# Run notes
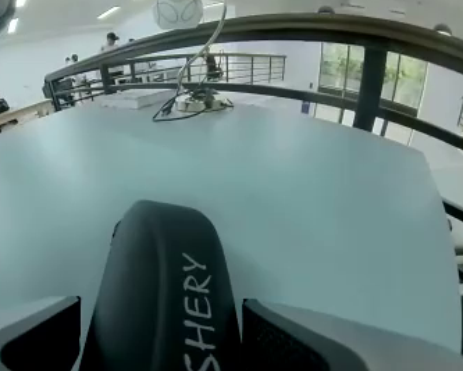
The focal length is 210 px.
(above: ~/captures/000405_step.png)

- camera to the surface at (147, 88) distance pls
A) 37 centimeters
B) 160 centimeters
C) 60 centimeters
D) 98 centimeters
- D) 98 centimeters
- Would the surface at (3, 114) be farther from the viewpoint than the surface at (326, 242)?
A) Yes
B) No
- A) Yes
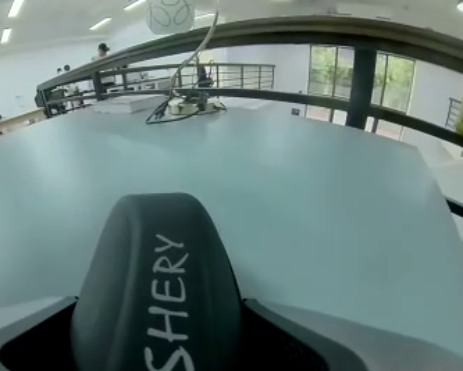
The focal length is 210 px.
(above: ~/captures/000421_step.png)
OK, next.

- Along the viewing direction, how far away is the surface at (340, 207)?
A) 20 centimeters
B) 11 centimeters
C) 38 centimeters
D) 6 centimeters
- A) 20 centimeters
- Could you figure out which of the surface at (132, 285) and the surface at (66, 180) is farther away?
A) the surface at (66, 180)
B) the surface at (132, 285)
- A) the surface at (66, 180)
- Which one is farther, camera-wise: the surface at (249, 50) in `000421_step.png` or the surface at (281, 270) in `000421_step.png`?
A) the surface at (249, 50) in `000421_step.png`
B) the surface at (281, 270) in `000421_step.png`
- A) the surface at (249, 50) in `000421_step.png`
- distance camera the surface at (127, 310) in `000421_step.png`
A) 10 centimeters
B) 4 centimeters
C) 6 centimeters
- C) 6 centimeters
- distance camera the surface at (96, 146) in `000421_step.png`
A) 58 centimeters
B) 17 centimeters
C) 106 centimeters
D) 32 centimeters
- D) 32 centimeters
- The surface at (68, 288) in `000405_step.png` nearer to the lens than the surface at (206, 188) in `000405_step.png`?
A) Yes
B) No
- A) Yes
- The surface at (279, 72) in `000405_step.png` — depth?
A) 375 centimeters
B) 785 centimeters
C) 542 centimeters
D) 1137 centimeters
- C) 542 centimeters
